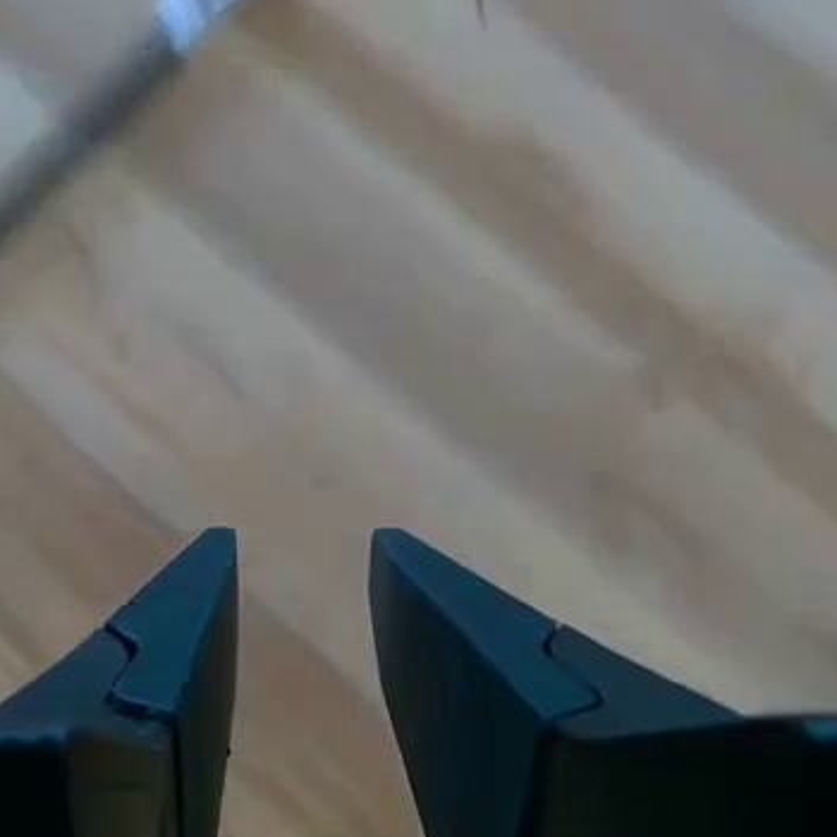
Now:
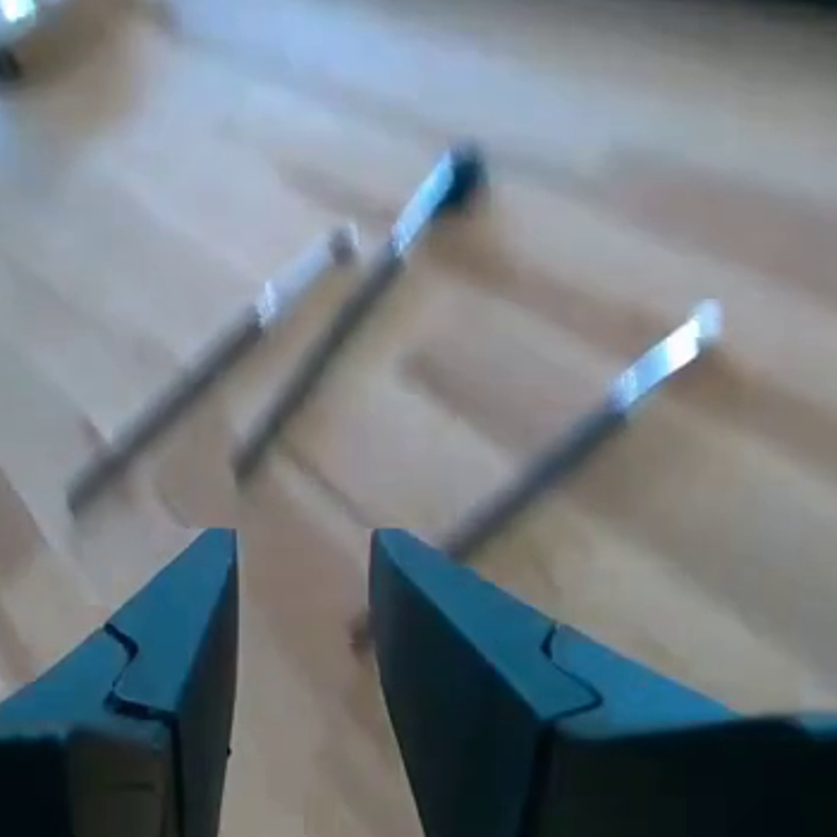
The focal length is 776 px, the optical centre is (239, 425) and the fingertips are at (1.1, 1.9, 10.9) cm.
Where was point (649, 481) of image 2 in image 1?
[199, 132]
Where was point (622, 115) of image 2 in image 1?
out of view
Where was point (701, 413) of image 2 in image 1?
[259, 42]
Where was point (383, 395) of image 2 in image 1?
out of view
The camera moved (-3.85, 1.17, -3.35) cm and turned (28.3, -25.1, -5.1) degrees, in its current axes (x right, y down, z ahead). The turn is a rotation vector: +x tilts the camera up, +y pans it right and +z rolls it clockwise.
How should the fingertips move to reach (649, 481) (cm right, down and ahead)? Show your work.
In image 1: (199, 132)
Lens distortion: small
Corrected for the turn = (199, 132) rotated by (-28.3, 25.1, 5.1) degrees = (564, 541)
Disparity in x = 564 - 649 = -85 px
Pixels from centre = 564 - 239 = 325 px
Depth = (focal length × move right - pixels from centre × move ahead) / disparity = (776 × (-3.85) - 325 × (-3.35)) / (-85) = (-2987.6 - (-1088.75)) / (-85) = -1898.85 / (-85) = 22.3 cm
Right of the camera = (x - centre x) × depth / focal length = (649 - 239) × 22.3 / 776 = 11.8 cm
Down from the camera = (y - centre y) × depth / focal length = (481 - 425) × 22.3 / 776 = 1.6 cm
Offset = (right, down, depth) - fingertips = (11.8, 1.6, 22.3) - (1.1, 1.9, 10.9) = (10.7, -0.3, 11.4) cm
Between the fingers? no
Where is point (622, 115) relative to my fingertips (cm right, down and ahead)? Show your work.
In image 1: out of view, so can't triangulate
Depth ≈ 27.9 cm
Right of the camera ≈ 13.9 cm
Down from the camera ≈ -11.3 cm
Offset = (right, down, depth) - fingertips = (13.9, -11.3, 27.9) - (1.1, 1.9, 10.9) = (12.8, -13.2, 17.0) cm
Between the fingers? no
